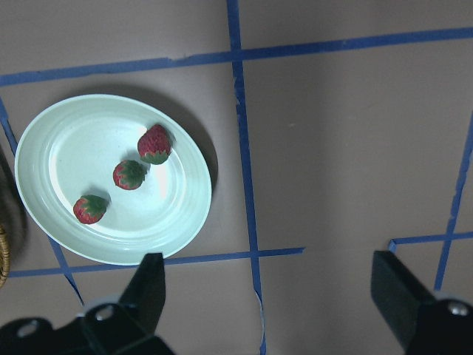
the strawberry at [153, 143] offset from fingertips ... 9.9 cm to the left, 3.4 cm up, 17.3 cm forward
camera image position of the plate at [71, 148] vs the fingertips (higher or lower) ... higher
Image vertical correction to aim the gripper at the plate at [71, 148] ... up
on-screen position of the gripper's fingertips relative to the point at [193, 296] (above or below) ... above
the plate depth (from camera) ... 35.4 cm
